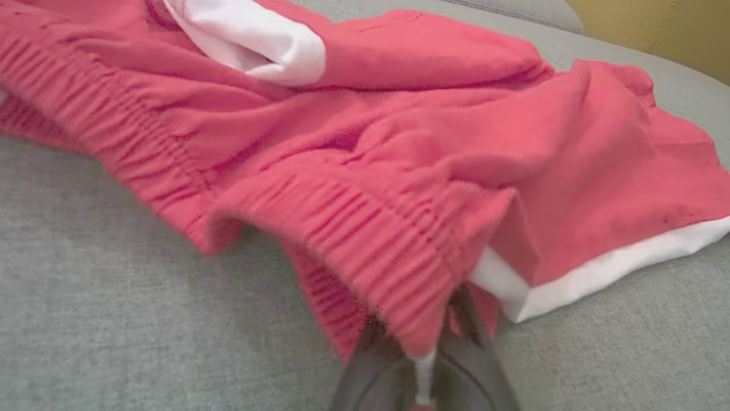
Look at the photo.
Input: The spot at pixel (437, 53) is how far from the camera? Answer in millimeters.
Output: About 212 mm
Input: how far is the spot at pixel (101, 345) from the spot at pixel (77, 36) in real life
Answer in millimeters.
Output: About 83 mm
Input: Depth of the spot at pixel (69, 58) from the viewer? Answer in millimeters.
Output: About 134 mm
